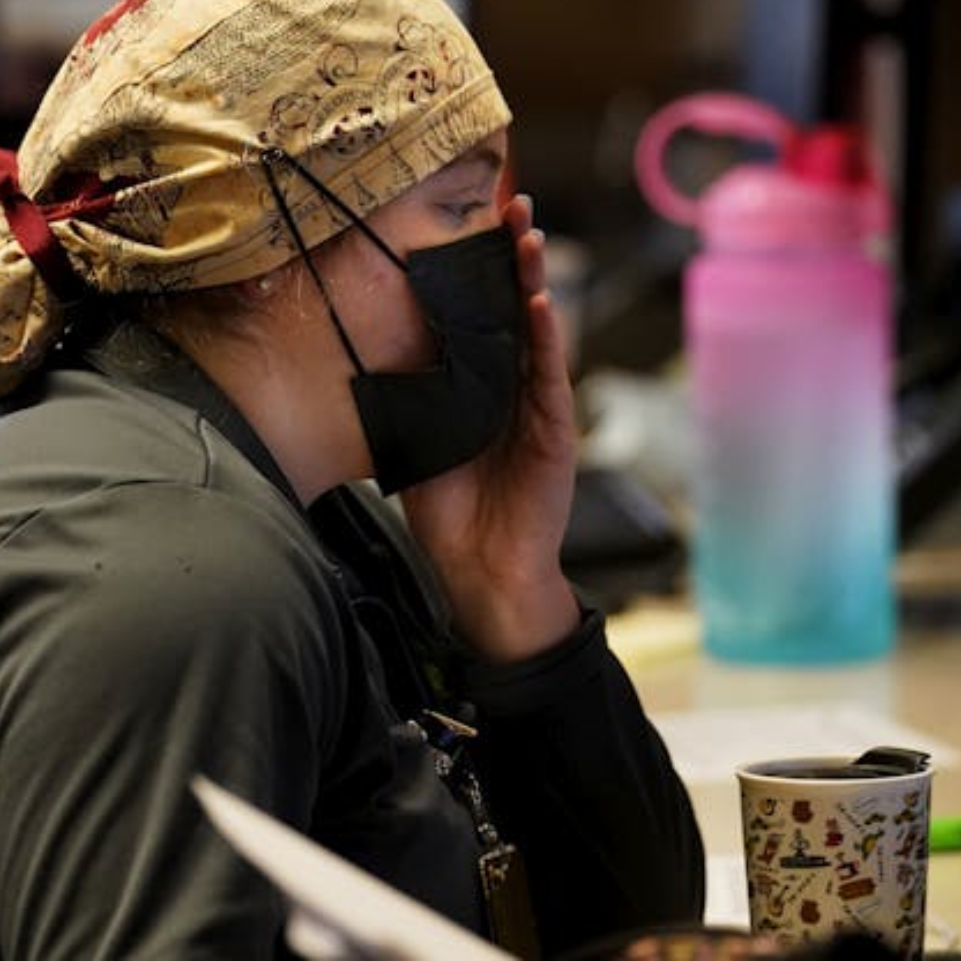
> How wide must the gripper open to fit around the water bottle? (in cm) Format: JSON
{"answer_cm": 12}
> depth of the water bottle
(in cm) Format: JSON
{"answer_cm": 248}
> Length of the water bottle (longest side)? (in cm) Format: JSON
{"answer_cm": 33}
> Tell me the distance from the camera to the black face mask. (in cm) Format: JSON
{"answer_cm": 180}
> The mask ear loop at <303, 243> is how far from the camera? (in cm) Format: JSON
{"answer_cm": 171}
